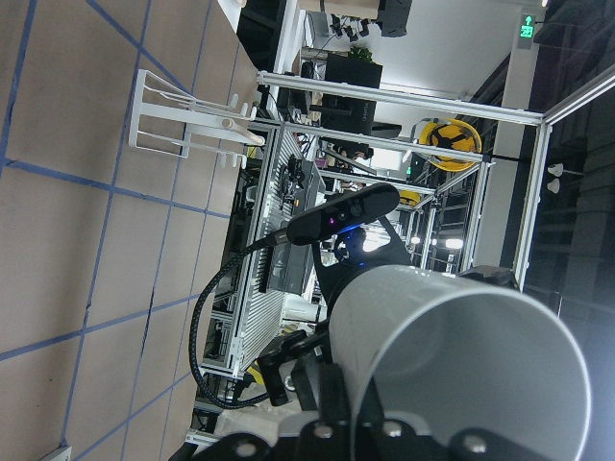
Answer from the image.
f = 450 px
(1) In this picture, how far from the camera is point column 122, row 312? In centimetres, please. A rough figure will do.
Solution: The camera is 85 cm from point column 122, row 312.
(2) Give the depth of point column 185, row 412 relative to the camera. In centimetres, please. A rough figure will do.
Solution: Maybe 136 cm.
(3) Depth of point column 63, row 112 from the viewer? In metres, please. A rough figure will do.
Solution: Depth: 0.59 m.
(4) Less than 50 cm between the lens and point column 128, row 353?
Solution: No.
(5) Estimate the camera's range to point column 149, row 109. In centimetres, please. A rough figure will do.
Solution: It's 77 cm away.
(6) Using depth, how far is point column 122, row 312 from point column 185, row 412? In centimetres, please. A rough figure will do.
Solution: About 65 cm apart.
